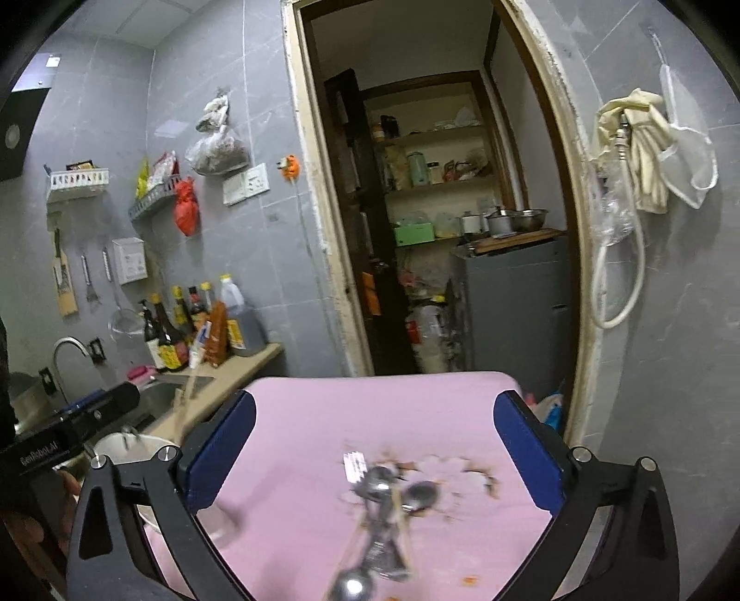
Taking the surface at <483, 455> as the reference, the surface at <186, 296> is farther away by 23.8 inches.
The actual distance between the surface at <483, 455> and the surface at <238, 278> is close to 32.4 inches.
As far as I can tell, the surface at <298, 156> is 26.6 inches from the camera.
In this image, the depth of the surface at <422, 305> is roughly 73.7 inches.
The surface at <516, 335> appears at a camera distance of 41.3 inches.
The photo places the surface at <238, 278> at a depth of 32.8 inches.
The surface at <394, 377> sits 19.9 inches from the camera.
